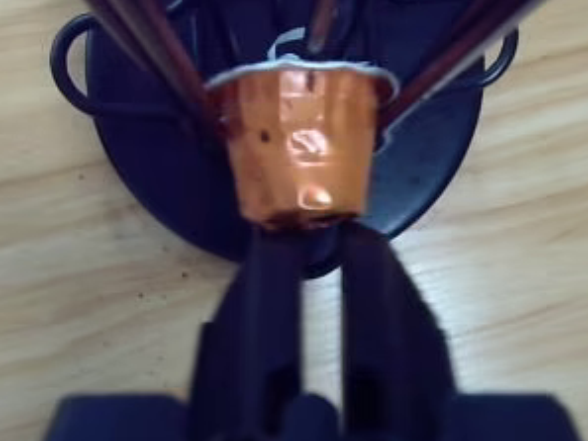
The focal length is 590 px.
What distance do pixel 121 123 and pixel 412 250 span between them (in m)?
0.09

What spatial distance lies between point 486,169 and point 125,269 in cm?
11.2

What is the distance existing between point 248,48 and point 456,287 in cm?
9.3

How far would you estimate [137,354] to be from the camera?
17.5 centimetres

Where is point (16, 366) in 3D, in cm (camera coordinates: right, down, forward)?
(-8.2, 4.3, 17.4)

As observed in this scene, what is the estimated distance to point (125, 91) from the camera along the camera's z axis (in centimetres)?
16.5

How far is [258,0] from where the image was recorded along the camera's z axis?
0.17 metres

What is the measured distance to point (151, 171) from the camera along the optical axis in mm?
168

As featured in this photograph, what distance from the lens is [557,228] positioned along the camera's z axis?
7.01 inches

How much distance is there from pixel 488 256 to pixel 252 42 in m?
0.09

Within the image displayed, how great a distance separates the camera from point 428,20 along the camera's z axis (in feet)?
0.56

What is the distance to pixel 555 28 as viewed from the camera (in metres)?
0.18

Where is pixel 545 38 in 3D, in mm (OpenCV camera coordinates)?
(75, -54, 176)

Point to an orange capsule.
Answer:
[294, 143]

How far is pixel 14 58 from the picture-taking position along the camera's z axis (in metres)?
0.17
